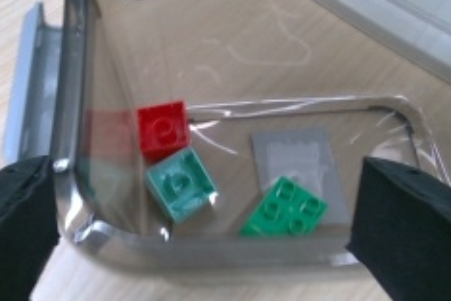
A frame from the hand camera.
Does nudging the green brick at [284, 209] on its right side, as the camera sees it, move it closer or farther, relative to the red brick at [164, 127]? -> closer
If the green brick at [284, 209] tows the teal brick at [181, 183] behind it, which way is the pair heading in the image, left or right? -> right
